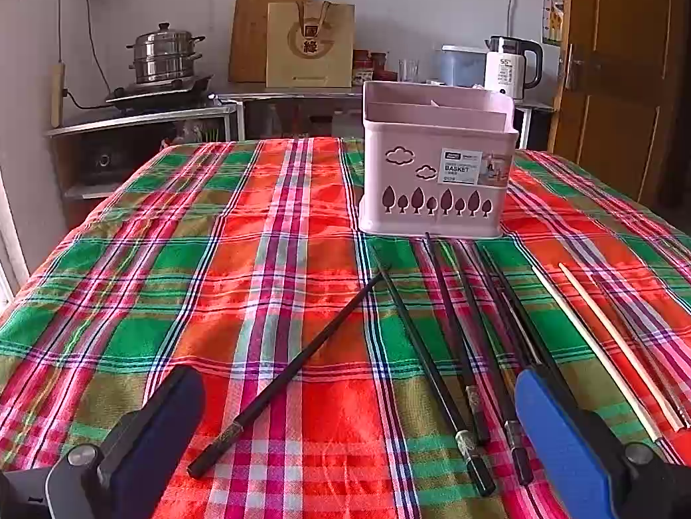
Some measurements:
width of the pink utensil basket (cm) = 14.1
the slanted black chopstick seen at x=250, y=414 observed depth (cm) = 19.8
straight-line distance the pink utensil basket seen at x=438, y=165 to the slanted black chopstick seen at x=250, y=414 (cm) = 27.1
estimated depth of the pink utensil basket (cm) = 36.8
